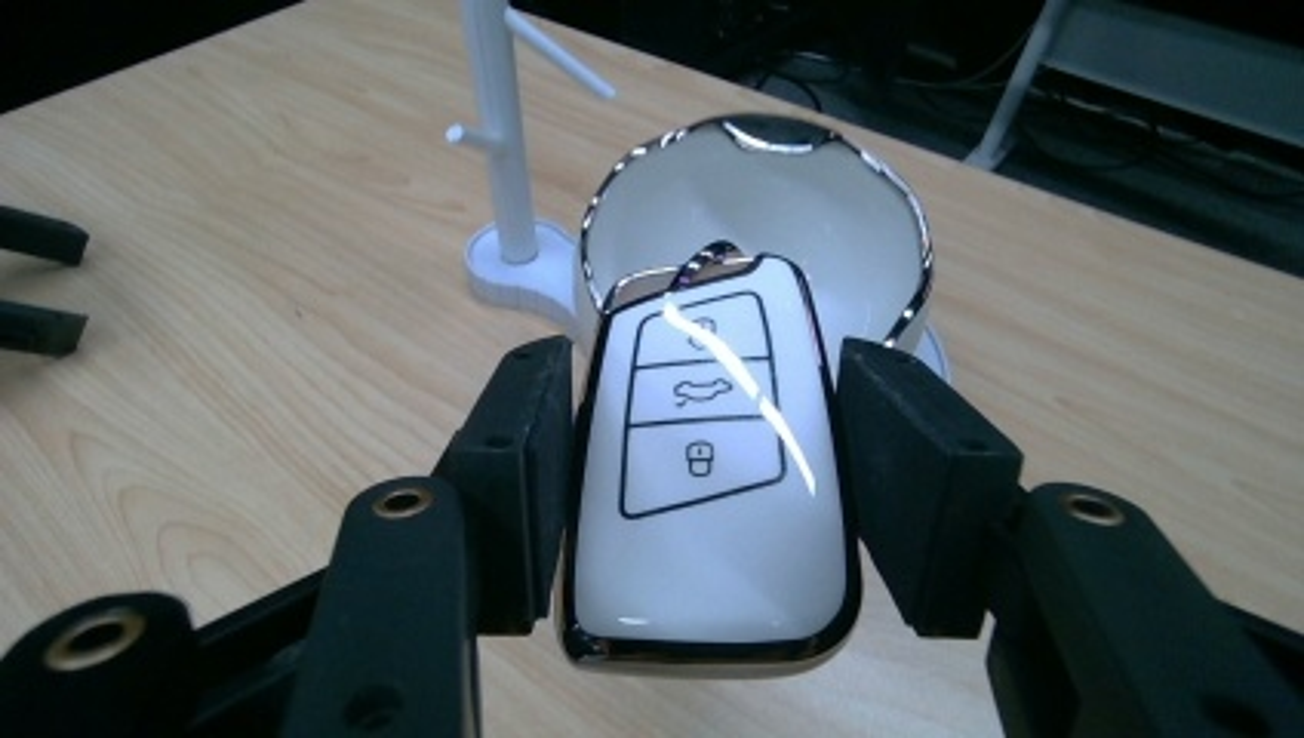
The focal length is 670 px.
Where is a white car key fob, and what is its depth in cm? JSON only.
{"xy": [711, 462], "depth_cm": 9.3}
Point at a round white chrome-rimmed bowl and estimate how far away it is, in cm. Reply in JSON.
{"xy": [761, 201], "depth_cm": 29.7}
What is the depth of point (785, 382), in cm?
9.9
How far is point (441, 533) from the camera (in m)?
0.063
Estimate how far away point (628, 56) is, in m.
0.541
